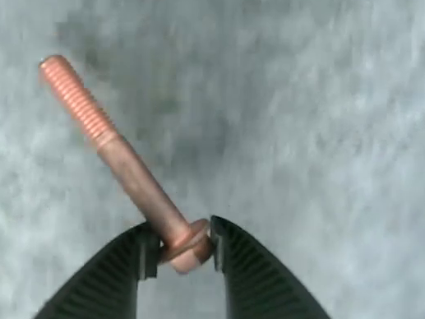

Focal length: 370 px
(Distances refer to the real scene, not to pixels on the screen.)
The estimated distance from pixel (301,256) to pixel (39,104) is 12 cm.
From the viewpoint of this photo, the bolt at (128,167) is 11 cm away.
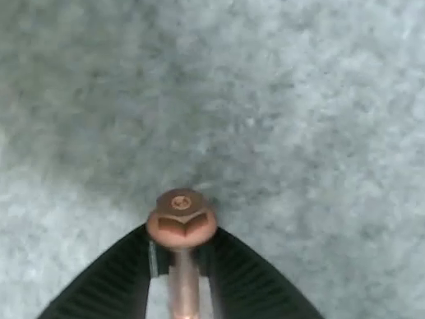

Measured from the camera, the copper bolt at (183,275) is 12 cm away.
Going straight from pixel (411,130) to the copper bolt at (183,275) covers 8 cm.
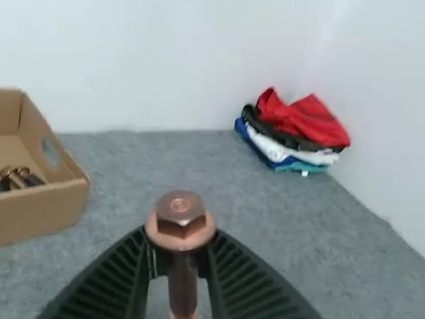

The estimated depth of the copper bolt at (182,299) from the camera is 12 cm.
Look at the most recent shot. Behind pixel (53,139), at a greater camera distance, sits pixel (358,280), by 9 cm.
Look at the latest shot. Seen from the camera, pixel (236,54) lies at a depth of 65 cm.
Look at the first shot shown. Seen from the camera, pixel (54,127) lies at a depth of 14 cm.
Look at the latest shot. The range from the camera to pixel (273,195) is 62 cm.
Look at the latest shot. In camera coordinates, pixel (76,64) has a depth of 50 cm.
